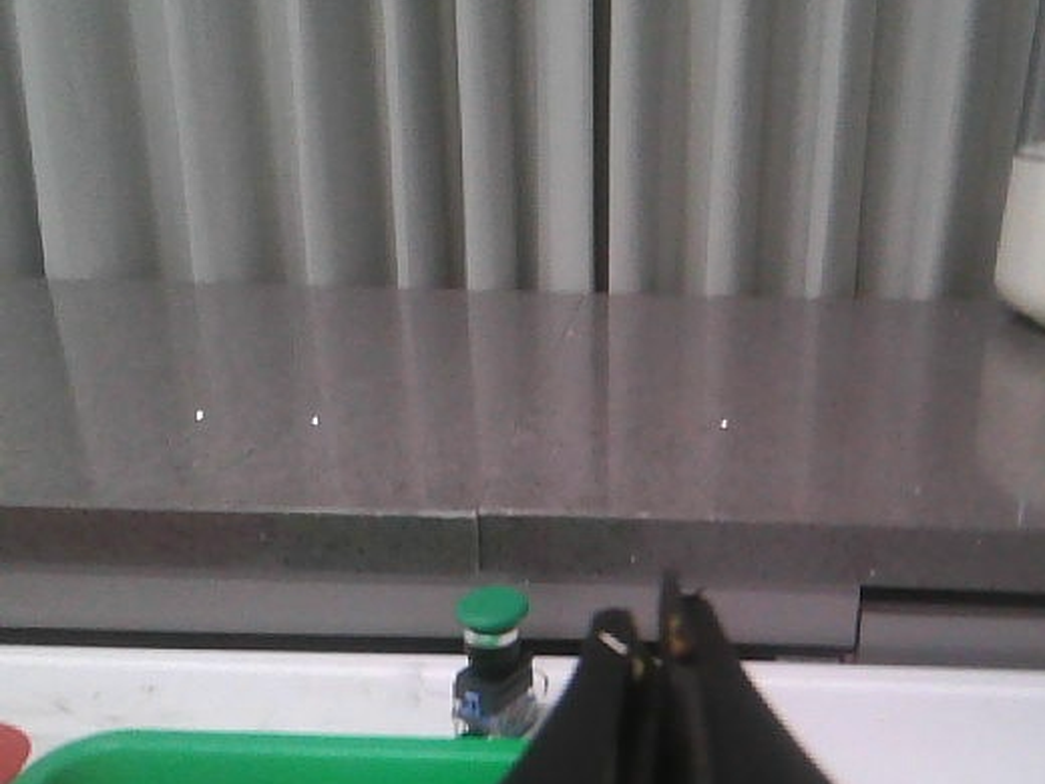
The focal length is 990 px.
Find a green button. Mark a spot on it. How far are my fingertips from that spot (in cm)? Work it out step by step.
Where the fingertips would meet: at (662, 682), depth ~ 11.7 cm
Green button: at (493, 610), depth ~ 50.1 cm
Ahead = object depth - fingertip depth = 50.1 - 11.7 = 38.4 cm
Right of the fingertips ~ -7.6 cm
Down from the fingertips ~ 6.9 cm
Distance = sqrt(ahead**2 + right**2 + down**2) = sqrt(38.4**2 + (-7.6)**2 + 6.9**2) = 39.7 cm
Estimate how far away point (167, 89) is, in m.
1.11
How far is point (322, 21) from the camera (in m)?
1.08
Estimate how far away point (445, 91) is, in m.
1.13
